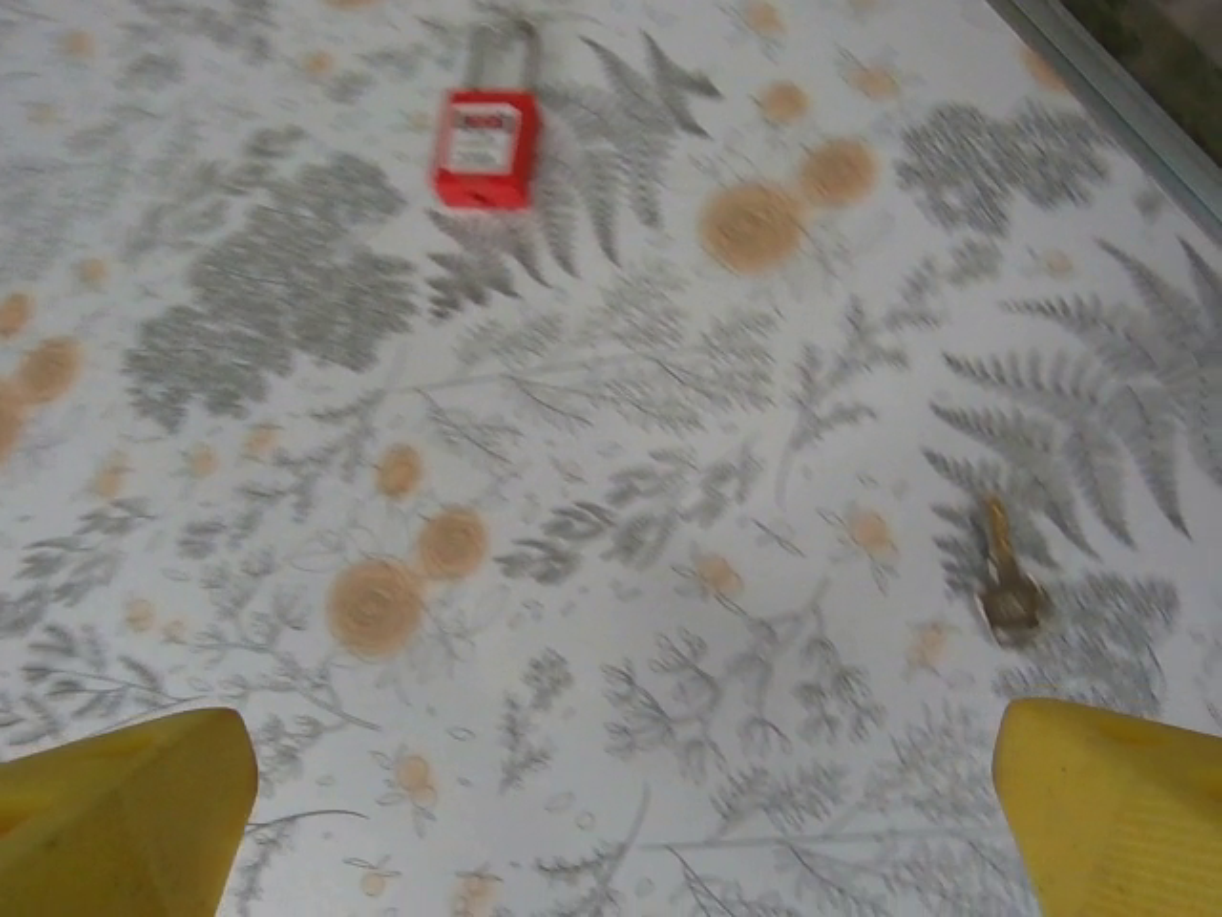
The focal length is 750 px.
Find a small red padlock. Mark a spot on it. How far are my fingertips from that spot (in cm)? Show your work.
Where the fingertips would meet: pixel (626, 742), depth ≈ 9.3 cm
Small red padlock: pixel (489, 125), depth ≈ 30.9 cm
Ahead = object depth - fingertip depth = 30.9 - 9.3 = 21.6 cm
Right of the fingertips ≈ -5.4 cm
Down from the fingertips ≈ -17.4 cm
Total distance = √(ahead² + right² + down²) = √(21.6² + (-5.4)² + (-17.4)²) = 28.3 cm
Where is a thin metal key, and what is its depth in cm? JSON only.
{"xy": [1012, 600], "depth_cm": 25.6}
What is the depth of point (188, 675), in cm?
30.6
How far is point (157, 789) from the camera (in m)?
0.075
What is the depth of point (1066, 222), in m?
0.282
